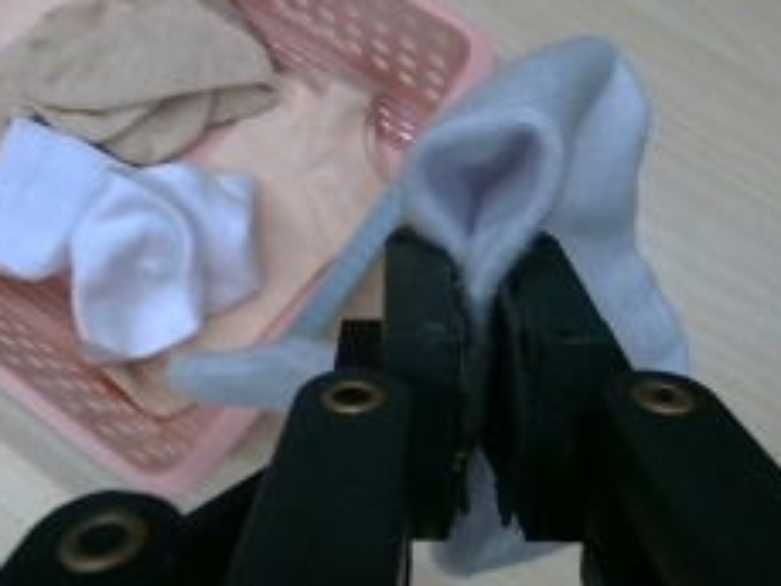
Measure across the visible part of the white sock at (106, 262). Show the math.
Actual size ≈ 7.6 cm
Edge pixels: (84, 348), (131, 170)
Size in pixels = √((131 − 84)² + (348 − 170)²) = 184 px
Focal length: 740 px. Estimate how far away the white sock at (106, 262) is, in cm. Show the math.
Depth = focal length × actual size / size in pixels = 740 × 7.6 / 184 = 30.6 cm
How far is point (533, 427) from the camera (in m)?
0.08
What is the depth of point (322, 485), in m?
0.06
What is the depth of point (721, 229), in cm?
35.6
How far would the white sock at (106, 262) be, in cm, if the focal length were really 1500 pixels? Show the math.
Depth = focal length × actual size / size in pixels = 1500 × 7.6 / 184 = 62.0 cm
